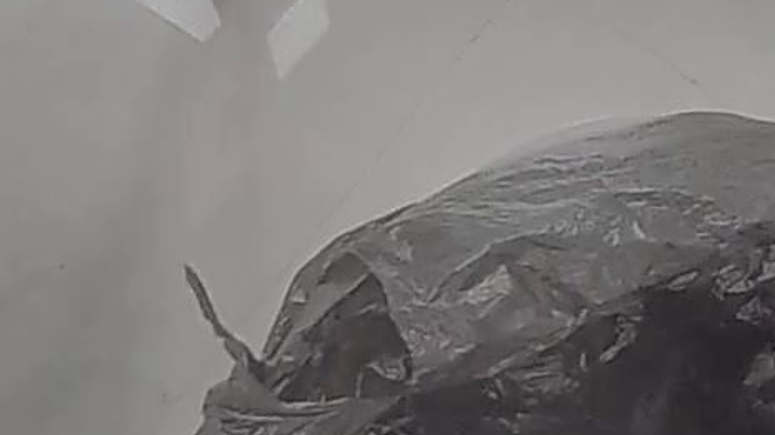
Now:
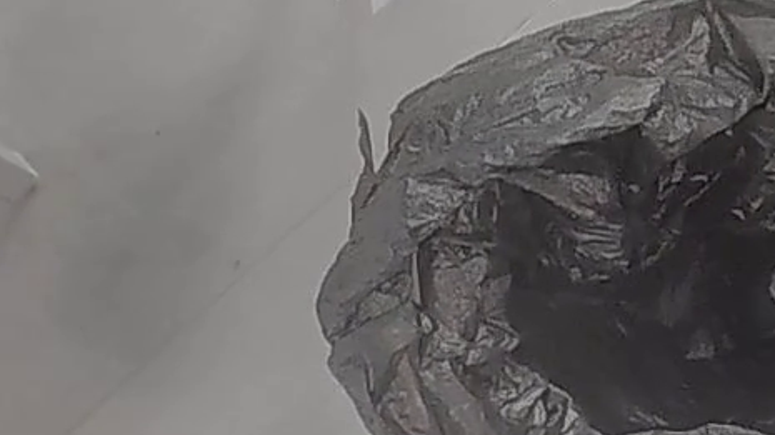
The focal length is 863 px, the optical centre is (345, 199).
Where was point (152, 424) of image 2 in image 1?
out of view
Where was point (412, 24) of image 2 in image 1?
[315, 112]
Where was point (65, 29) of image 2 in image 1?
out of view
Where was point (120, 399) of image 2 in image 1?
out of view
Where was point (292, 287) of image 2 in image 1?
hidden
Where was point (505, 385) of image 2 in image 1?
out of view
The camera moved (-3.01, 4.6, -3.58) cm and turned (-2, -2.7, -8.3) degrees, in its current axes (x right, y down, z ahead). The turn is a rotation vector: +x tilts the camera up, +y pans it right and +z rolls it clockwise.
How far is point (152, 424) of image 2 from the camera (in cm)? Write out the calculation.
In image 1: out of view, so can't triangulate
Depth by eye ≈ 55.7 cm
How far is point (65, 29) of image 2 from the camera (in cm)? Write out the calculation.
In image 1: out of view, so can't triangulate
Depth by eye ≈ 60.9 cm
